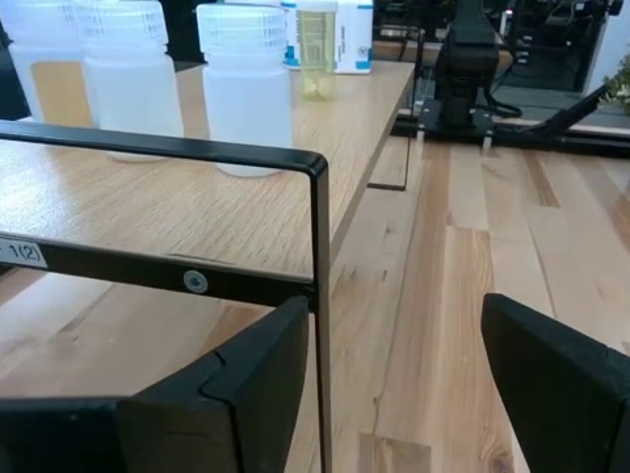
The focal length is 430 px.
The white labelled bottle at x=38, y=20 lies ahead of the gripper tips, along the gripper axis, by 0.104 meters.
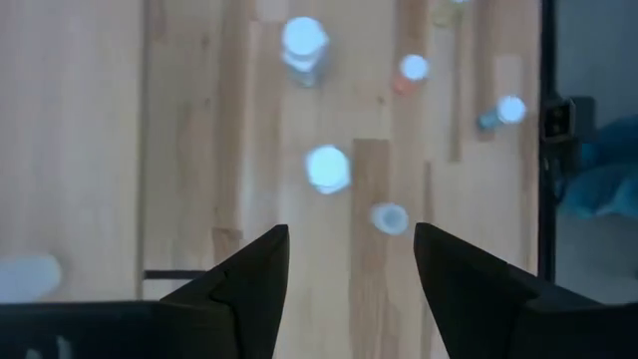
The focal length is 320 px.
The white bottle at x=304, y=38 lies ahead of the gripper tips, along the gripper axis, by 0.256 meters.
